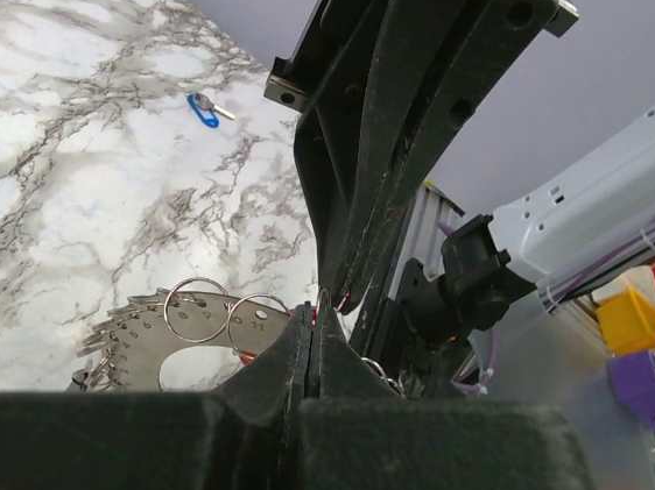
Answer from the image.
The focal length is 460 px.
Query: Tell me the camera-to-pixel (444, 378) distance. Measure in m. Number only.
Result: 0.494
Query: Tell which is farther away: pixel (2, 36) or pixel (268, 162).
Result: pixel (268, 162)
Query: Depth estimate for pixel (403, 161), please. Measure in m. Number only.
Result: 0.156
